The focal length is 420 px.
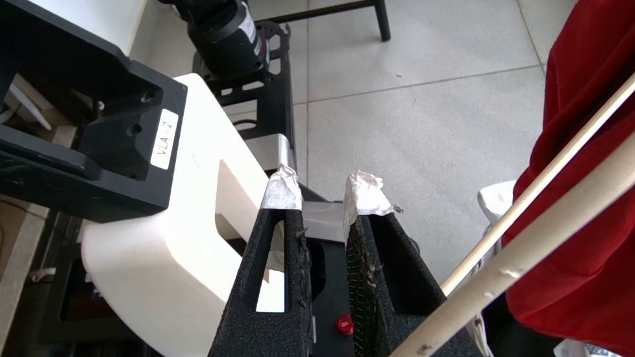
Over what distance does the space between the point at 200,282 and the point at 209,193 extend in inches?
2.42

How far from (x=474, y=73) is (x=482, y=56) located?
6.2cm

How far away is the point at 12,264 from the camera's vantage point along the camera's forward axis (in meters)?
1.095

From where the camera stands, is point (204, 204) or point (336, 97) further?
point (336, 97)

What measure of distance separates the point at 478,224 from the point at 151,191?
0.855m

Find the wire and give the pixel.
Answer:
(570, 205)

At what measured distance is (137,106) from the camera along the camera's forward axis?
0.255 meters

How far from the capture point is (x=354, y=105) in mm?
1206

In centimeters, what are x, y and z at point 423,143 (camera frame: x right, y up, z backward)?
(26.6, 8.6, -108.7)

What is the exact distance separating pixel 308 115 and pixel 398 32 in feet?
1.276

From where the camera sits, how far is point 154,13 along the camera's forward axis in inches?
65.21

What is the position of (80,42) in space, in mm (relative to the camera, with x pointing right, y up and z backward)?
(-132, 76, -228)

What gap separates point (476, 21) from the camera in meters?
1.269

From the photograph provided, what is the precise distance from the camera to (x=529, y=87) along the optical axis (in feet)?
3.622

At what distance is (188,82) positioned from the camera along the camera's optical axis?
27.9 cm

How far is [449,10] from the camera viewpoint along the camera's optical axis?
131.6 cm

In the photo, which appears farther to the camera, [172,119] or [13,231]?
[13,231]

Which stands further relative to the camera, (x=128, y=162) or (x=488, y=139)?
(x=488, y=139)
